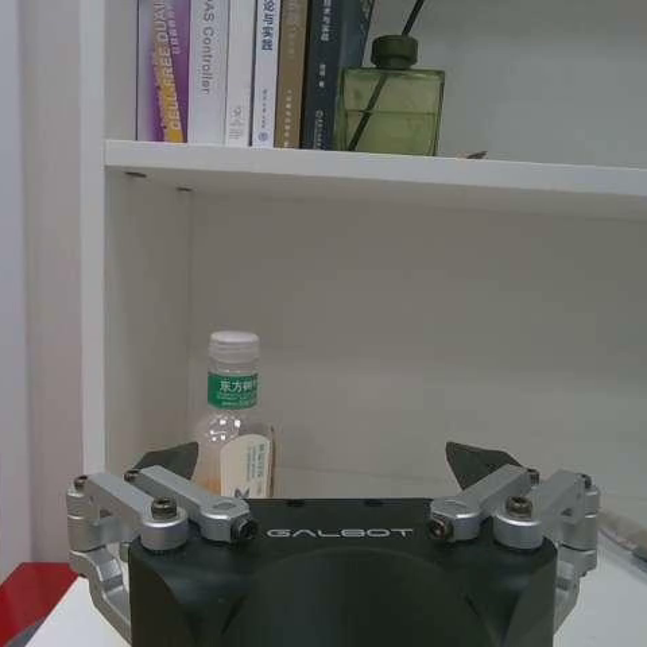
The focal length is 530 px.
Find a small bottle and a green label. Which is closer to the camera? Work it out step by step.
Small bottle: at (396, 117), depth ~ 46.4 cm
Green label: at (229, 391), depth ~ 41.9 cm
Compare the depths: 41.9 < 46.4
Closer to the camera: green label
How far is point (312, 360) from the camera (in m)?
0.635
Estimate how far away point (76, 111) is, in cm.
61.7
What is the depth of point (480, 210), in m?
0.589
